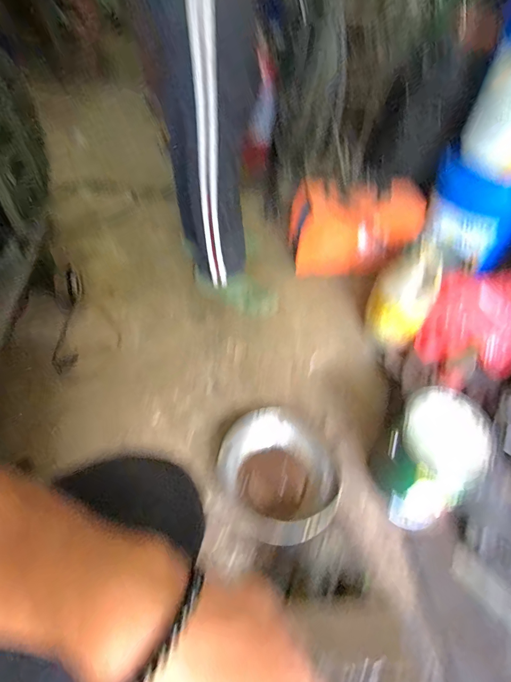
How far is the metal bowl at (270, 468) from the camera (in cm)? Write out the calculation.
Edges: (238, 418), (320, 533)
Actual size ≈ 29.4 cm
Apparent size = √((320 − 238)² + (533 − 418)²) = 141 px
Focal length ≈ 360 px
Depth = focal length × actual size / apparent size = 360 × 29.4 / 141 = 75.1 cm
